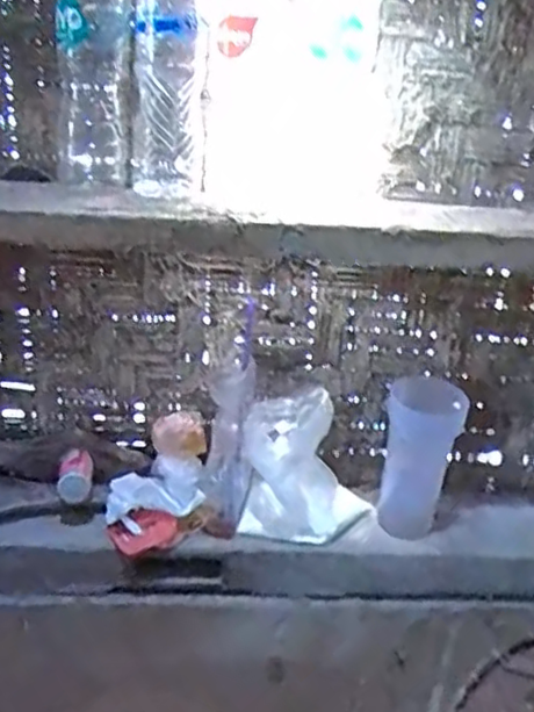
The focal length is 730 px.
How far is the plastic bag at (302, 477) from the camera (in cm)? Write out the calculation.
Edge pixels: (311, 386), (311, 544)
True size ≈ 17.3 cm
Size in pixels = 544 - 386 = 158 px
Distance = focal length · true size / size in pixels = 730 · 17.3 / 158 = 79.9 cm
